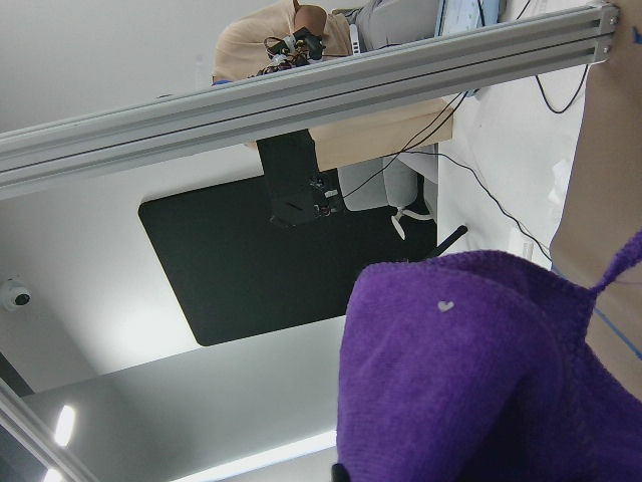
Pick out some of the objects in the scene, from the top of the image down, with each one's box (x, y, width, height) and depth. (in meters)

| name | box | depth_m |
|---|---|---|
| aluminum extrusion bar | [0, 3, 619, 196] | 0.479 |
| white security camera | [0, 279, 31, 32] | 2.766 |
| aluminum extrusion bar | [0, 380, 98, 102] | 0.707 |

